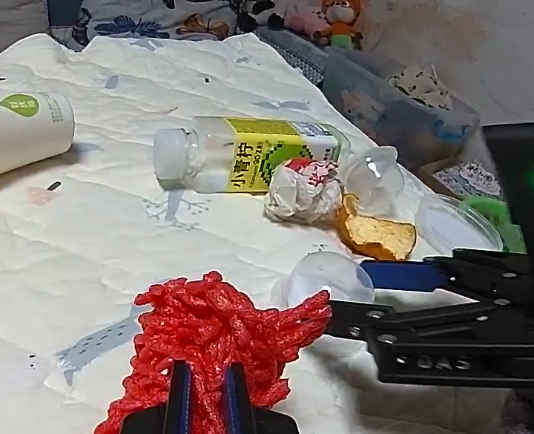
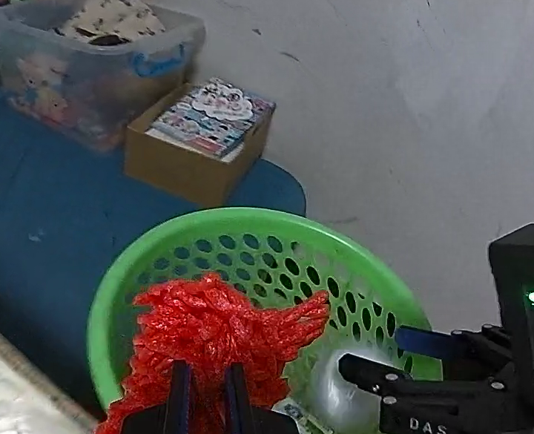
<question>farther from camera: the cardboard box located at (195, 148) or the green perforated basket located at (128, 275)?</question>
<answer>cardboard box</answer>
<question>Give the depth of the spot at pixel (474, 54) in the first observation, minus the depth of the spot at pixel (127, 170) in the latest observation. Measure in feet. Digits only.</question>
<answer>1.2</answer>
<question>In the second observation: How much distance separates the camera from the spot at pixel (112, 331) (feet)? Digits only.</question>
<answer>1.0</answer>
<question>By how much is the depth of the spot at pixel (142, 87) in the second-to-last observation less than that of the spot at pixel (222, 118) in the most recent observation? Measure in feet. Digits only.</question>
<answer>1.3</answer>
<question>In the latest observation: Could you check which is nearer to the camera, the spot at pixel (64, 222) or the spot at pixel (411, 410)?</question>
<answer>spot at pixel (411, 410)</answer>
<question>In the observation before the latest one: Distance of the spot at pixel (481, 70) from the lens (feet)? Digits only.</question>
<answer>4.0</answer>
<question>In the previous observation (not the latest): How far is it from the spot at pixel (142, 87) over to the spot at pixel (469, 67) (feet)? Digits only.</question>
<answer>3.6</answer>
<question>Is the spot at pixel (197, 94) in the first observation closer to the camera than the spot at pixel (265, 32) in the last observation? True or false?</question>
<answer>True.</answer>
